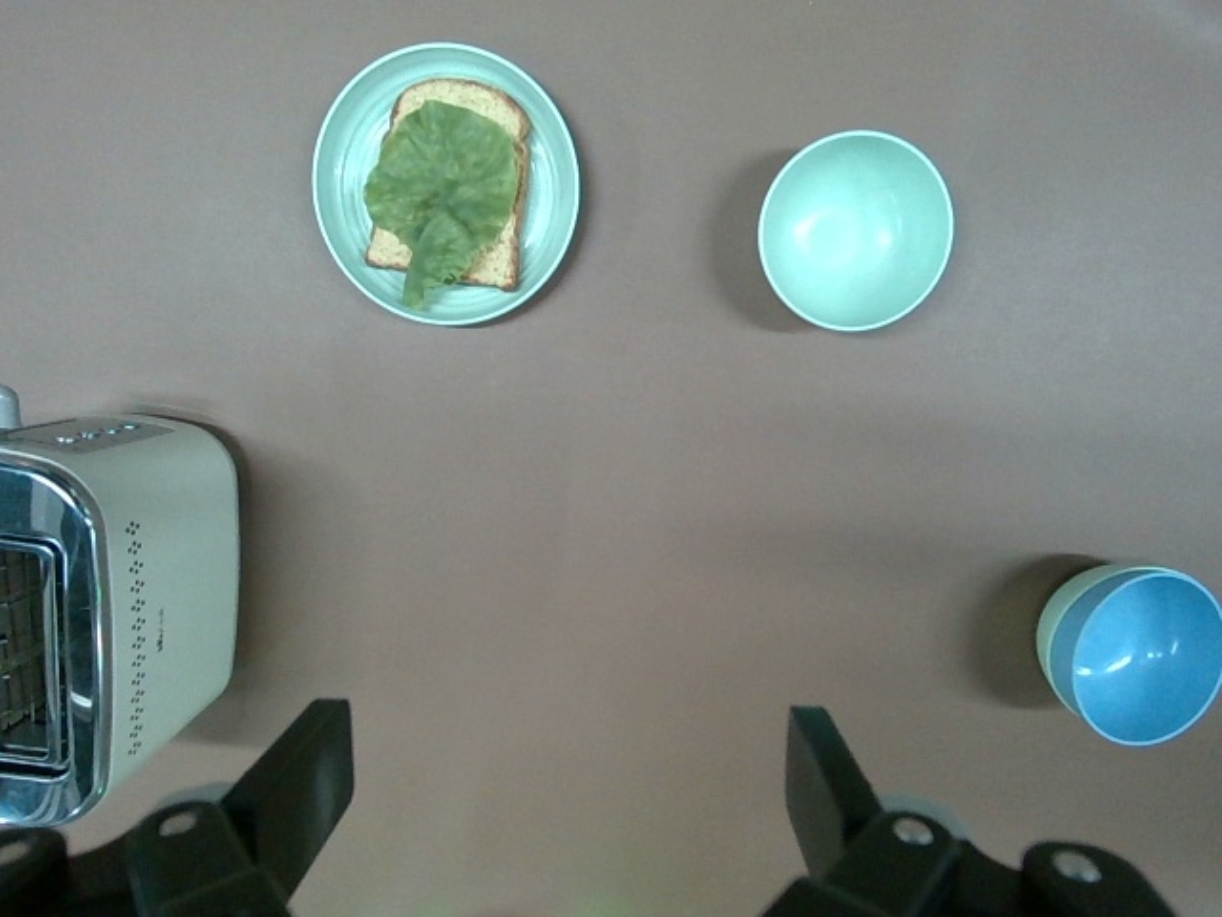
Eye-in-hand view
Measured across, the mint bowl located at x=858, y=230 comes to one hundred thirty-five millimetres.
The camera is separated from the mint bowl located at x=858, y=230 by five hundred fifty-one millimetres.
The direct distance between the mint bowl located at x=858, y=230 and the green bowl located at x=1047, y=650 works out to three hundred fifty-six millimetres.
